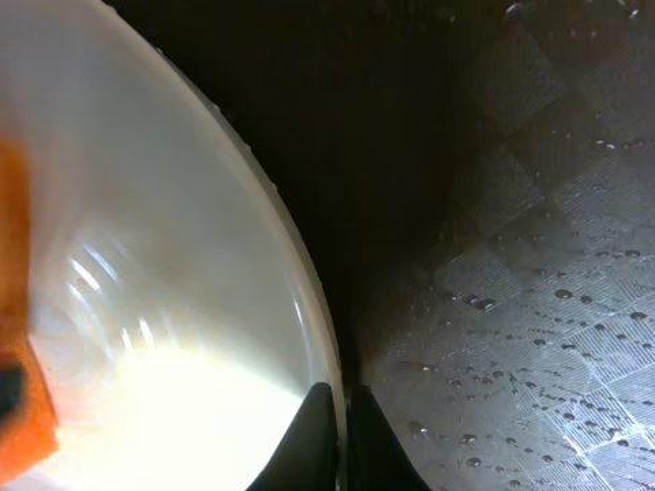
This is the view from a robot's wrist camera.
Is it the plate at [180, 273] or the wet tray floor at [590, 273] that's farther from the camera? Return JSON.
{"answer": "plate"}
How far away from the viewer does the surface at [620, 341] sit? Answer in cm. Return JSON.
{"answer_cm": 8.3}
camera to the surface at [133, 128] distance pls
Answer in cm. Return JSON.
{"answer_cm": 9.5}
How far is the wet tray floor at [590, 273] located from the surface at [277, 143]? Answer in cm. Return JSON.
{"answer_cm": 6.4}
What's the distance from my viewpoint to the surface at [446, 25]? Answer in cm. Return JSON.
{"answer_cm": 7.2}
